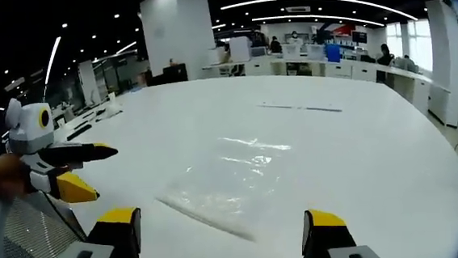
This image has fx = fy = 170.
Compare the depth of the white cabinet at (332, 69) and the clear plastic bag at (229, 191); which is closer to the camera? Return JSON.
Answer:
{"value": "clear plastic bag"}
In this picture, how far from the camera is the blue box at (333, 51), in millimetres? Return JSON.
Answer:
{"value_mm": 1827}
